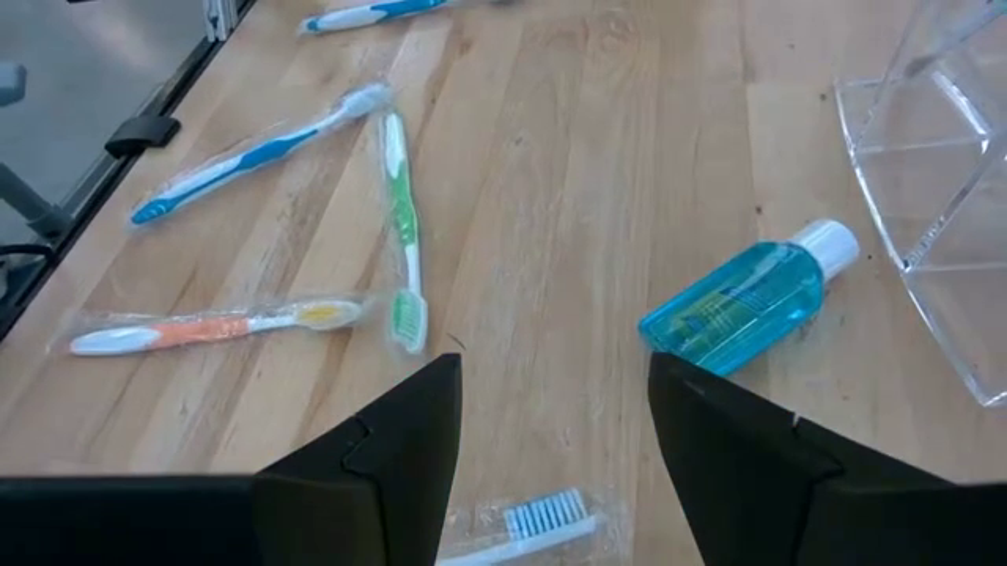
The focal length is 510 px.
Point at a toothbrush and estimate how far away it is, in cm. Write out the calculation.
Position in the image: (365, 99)
Edge pixels: (131, 220), (388, 88)
Size in the image = √((388 - 131)² + (220 - 88)²) = 289 px
Actual size ≈ 18.8 cm
Depth = focal length · actual size / size in the image = 510 · 18.8 / 289 = 33.2 cm
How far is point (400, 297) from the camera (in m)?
0.238
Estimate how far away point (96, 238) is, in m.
0.334
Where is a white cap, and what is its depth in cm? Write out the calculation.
Position in the image: (826, 238)
Edge pixels: (810, 225), (847, 266)
Size in the image = √((847 - 810)² + (266 - 225)²) = 55 px
Actual size ≈ 2.1 cm
Depth = focal length · actual size / size in the image = 510 · 2.1 / 55 = 19.5 cm
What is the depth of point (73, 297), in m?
0.307
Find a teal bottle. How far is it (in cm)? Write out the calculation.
Position in the image: (743, 307)
Edge pixels: (730, 259), (781, 335)
Size in the image = √((781 - 730)² + (335 - 259)²) = 92 px
Actual size ≈ 3.5 cm
Depth = focal length · actual size / size in the image = 510 · 3.5 / 92 = 19.4 cm
